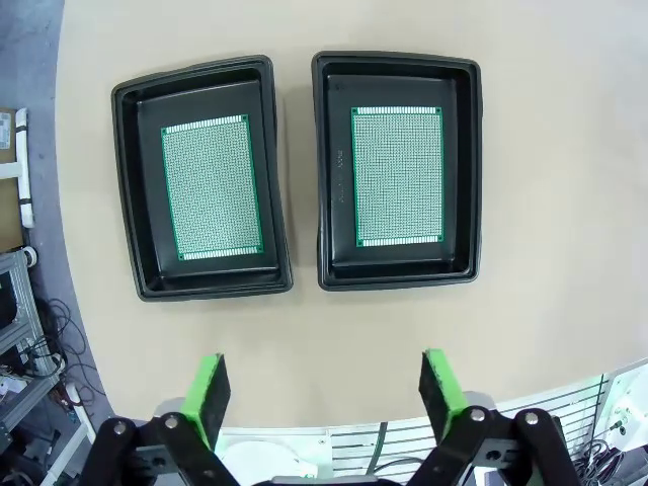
The depth of the surface at [600, 344] exceeds that of the tray seen at [330, 172] by 0.068 meters.
Measured from the camera, the closer of the surface at [589, 134] and the surface at [615, 295] is the surface at [589, 134].
Comparing how far the surface at [530, 240] and the surface at [254, 23] are from the camera, the farther is the surface at [530, 240].
The actual distance between the tray seen at [330, 172] and the surface at [600, 344] is close to 0.403 meters.
The actual distance between the surface at [92, 152] and the surface at [530, 240] is close to 0.433 meters.
A straight line from the surface at [589, 134] to the surface at [254, 23] would be 0.348 meters long.
The picture puts the surface at [411, 176] at a depth of 0.304 meters.
The distance from the camera to the surface at [92, 152] comes out to 0.288 meters.
